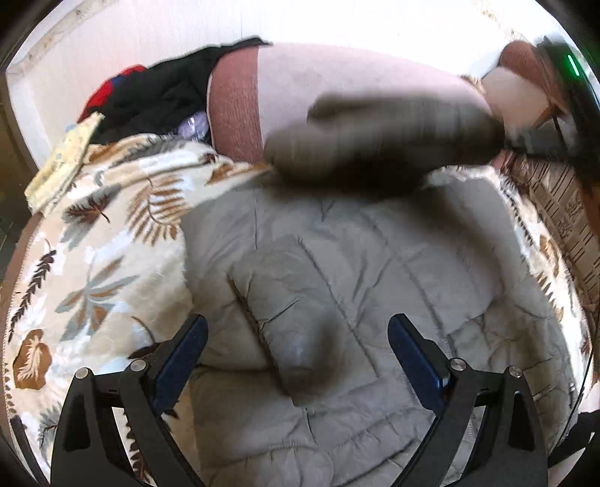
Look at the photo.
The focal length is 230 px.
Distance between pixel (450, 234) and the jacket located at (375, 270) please approximately 11.0 cm
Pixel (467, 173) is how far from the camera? approximately 44.0 cm
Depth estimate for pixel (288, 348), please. approximately 14.2 cm
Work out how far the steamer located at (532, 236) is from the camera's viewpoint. not found
